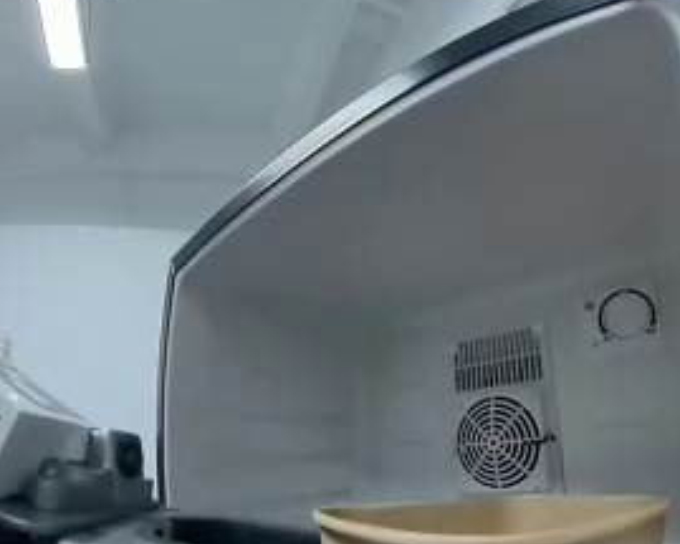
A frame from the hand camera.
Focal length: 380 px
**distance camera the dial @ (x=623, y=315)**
Maybe 0.24m.

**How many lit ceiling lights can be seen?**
There is one lit ceiling light in view.

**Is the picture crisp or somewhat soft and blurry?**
Somewhat soft and blurry

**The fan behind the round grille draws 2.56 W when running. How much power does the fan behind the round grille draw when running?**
2.56 W

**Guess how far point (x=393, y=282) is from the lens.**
Roughly 0.33m.

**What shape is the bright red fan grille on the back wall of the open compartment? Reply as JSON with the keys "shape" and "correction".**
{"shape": "round", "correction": "The fan grille is not red; it is white with dark openings."}

